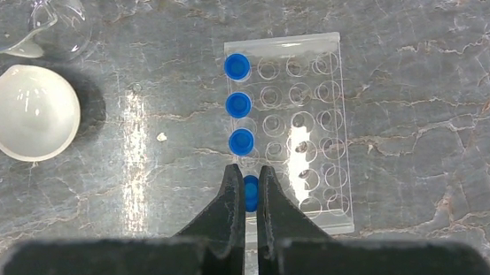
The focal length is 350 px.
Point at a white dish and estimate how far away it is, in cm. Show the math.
Location: (33, 111)
Edges: (32, 66), (32, 161)
Span in pixels = 161 − 66 = 95 px
True span ≈ 6.5 cm
Depth = focal length × true span ÷ span in pixels = 350 × 6.5 ÷ 95 = 23.9 cm
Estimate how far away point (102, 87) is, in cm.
25.6
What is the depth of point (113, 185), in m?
0.260
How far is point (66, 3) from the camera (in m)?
0.252
